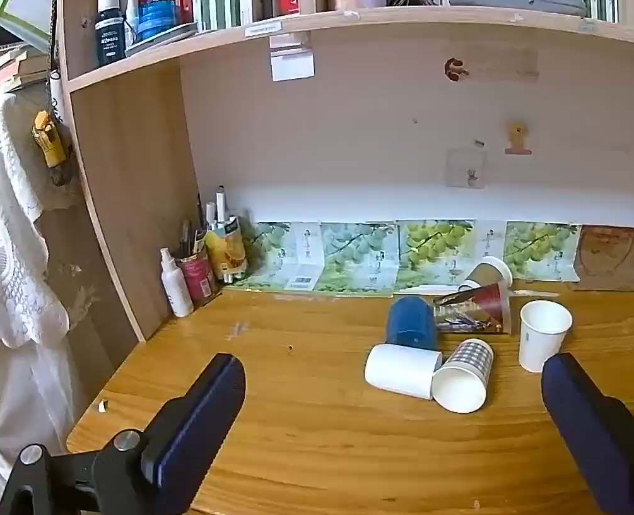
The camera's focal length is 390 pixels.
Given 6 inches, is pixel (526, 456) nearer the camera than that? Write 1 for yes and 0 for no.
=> 0
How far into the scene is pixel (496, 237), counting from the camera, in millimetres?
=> 675 millimetres.
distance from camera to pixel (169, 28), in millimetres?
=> 458 millimetres.
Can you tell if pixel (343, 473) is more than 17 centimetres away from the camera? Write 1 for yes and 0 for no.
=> 1
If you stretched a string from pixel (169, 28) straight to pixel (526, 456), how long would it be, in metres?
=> 0.721 metres.
